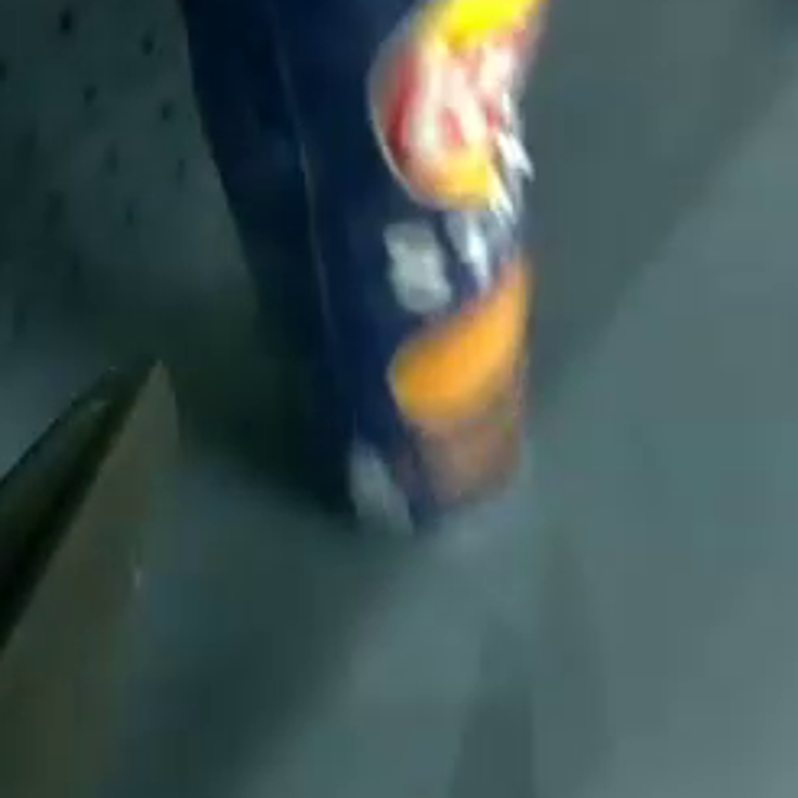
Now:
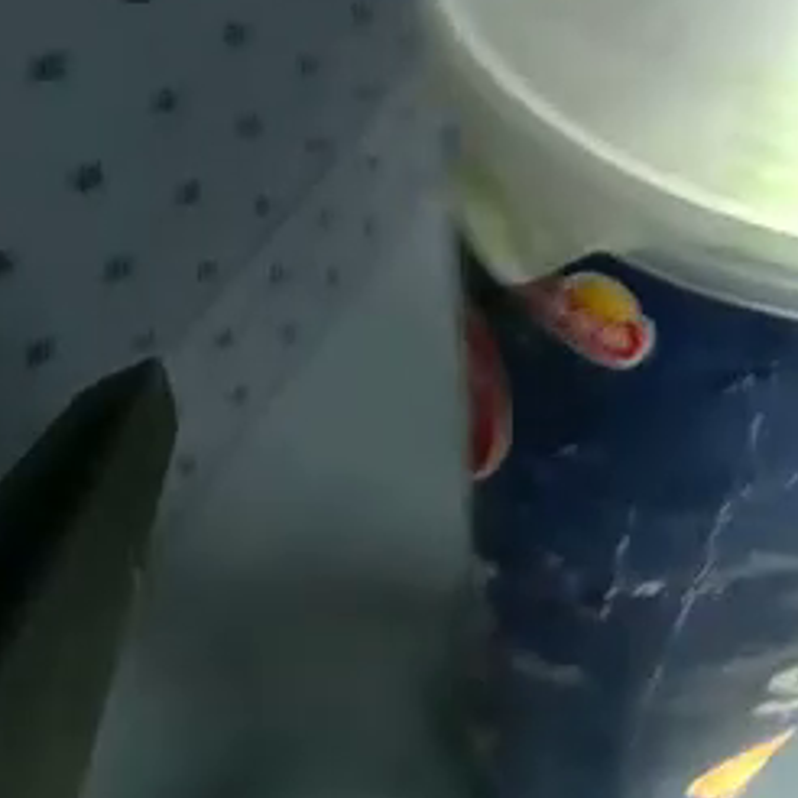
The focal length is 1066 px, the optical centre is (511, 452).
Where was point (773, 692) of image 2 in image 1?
[403, 271]
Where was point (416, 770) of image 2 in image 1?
[277, 450]
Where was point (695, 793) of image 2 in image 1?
[411, 405]
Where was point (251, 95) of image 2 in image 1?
out of view
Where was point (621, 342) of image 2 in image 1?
out of view
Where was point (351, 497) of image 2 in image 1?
hidden
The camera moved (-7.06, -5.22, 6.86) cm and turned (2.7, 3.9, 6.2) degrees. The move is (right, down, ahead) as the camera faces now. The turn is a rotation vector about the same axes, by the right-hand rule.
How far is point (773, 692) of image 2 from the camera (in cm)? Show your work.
Match in image 1: (403, 271)
Lens distortion: small
Corrected for the turn = (403, 271) rotated by (-2.7, -3.9, -6.2) degrees = (314, 337)
Disparity in x = 314 - 773 = -459 px
Pixels from centre = 314 - 511 = -197 px
Depth = (focal length × move right - pixels from centre × move ahead) / disparity = (1066 × (-7.06) - (-197) × 6.86) / (-459) = (-7525.96 - (-1351.42)) / (-459) = -6174.54 / (-459) = 13.5 cm
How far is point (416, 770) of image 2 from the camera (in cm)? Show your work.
Match in image 1: (277, 450)
Lens distortion: small
Corrected for the turn = (277, 450) rotated by (-2.7, -3.9, -6.2) degrees = (203, 530)
Disparity in y = 530 - 770 = -240 px
Pixels from centre = 530 - 452 = 78 px
Depth = (focal length × move down - pixels from centre × move ahead) / disparity = (1066 × (-5.22) - 78 × 6.86) / (-240) = (-5564.52 - 535.08) / (-240) = -6099.6 / (-240) = 25.4 cm
